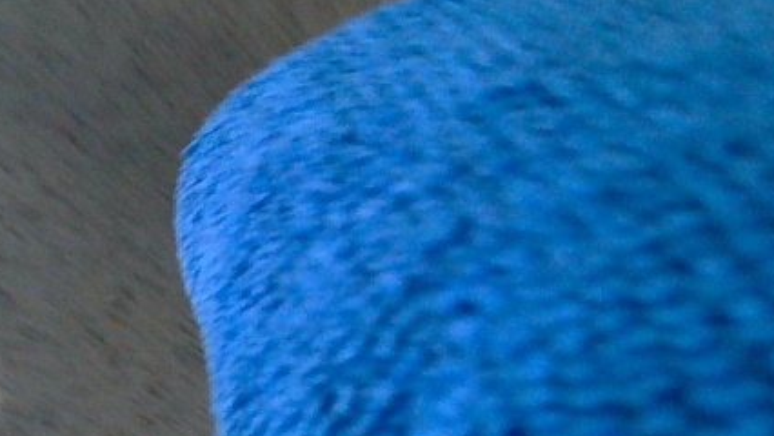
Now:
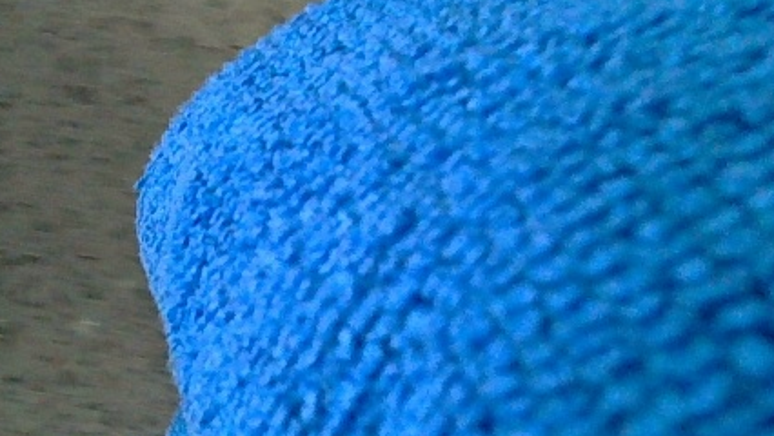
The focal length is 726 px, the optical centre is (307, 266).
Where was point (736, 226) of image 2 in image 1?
moved
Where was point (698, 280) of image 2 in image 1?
moved
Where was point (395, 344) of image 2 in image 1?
moved
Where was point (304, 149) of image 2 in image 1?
moved
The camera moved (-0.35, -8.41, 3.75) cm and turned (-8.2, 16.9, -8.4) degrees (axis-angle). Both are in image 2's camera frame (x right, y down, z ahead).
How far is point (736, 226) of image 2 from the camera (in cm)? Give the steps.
Same point in image 1: it moved, so can't triangulate
Estimated depth ≈ 4.4 cm
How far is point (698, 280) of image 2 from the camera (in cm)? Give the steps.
Same point in image 1: it moved, so can't triangulate
Estimated depth ≈ 4.4 cm
